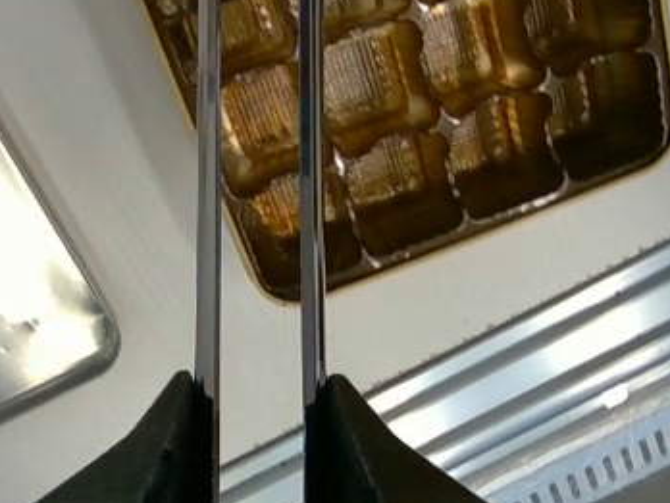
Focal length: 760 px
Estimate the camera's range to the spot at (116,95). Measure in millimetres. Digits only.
317
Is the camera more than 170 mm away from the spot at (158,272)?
Yes
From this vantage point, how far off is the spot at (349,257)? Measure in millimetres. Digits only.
308
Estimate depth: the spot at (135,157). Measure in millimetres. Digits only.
326
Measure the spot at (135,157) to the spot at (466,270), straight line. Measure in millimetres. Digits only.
166
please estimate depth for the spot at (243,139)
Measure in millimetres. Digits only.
307
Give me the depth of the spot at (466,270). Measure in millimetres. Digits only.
375
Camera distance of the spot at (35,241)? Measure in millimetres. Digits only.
328
